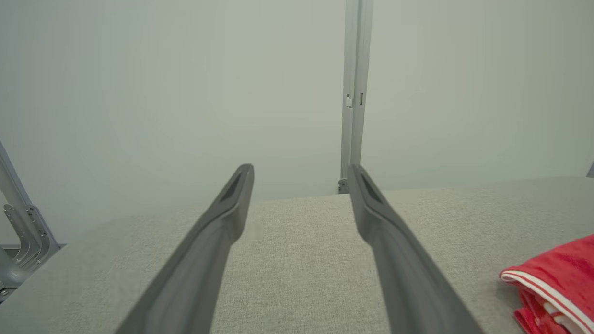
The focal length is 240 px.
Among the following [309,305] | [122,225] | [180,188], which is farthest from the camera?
[180,188]

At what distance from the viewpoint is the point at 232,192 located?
8.9 cm

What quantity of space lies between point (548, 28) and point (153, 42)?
107.6 cm

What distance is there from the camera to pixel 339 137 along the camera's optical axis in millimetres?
695

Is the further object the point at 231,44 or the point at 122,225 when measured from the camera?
the point at 231,44

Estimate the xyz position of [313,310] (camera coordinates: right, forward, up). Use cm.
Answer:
(1.6, 23.2, -14.1)

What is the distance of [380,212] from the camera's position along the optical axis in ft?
0.27

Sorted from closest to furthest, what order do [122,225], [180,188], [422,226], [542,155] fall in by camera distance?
[422,226], [122,225], [180,188], [542,155]

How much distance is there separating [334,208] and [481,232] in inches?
8.12

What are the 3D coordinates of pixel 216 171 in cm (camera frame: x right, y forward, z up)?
(-24.3, 70.2, -1.2)

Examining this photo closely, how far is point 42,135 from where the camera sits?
604mm

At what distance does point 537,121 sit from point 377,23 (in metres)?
0.65

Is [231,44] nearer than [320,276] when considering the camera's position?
No

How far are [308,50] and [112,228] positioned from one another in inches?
22.30

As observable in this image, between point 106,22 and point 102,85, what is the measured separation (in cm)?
15.2

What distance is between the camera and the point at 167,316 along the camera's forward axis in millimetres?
50

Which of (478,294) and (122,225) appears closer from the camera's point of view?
(478,294)

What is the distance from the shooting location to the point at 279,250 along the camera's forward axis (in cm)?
30.6

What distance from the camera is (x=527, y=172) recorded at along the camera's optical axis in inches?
32.53

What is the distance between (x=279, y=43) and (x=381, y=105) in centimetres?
33.5

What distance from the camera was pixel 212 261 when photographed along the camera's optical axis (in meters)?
0.07

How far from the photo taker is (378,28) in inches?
23.09

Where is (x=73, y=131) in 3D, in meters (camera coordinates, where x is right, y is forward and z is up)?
(-0.618, 0.610, 0.098)
